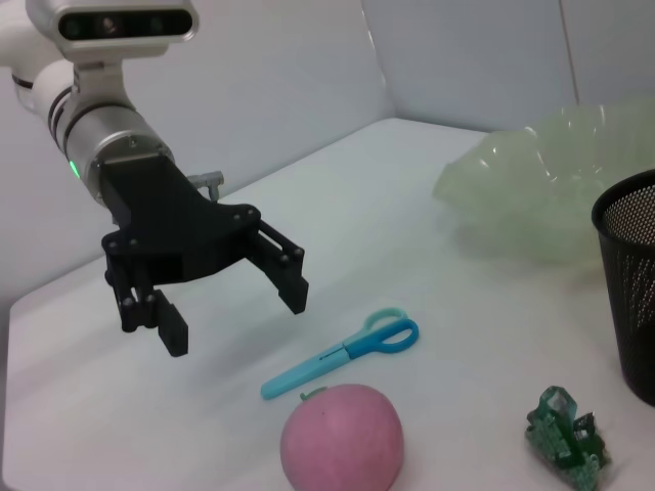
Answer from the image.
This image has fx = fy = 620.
Input: Find the real distance, not the image one, between the scissors seen at (343, 353) and the spot at pixel (239, 72).
A: 33.4 centimeters
B: 53.1 centimeters
C: 84.3 centimeters
Output: B
Input: So is the scissors seen at (343, 353) further from the camera than 60 centimeters, would you say?
A: Yes
B: No
Output: B
Input: quick q: the spot at pixel (344, 395) under 20 centimeters from the cam?
A: No
B: Yes
Output: A
Input: From this vantage point, how far off is the spot at pixel (239, 72)?
A: 85.4 centimeters
B: 39.0 centimeters
Output: A
Input: What's the camera depth reading for the spot at pixel (2, 336)?
A: 80.3 centimeters
B: 120.4 centimeters
Output: A
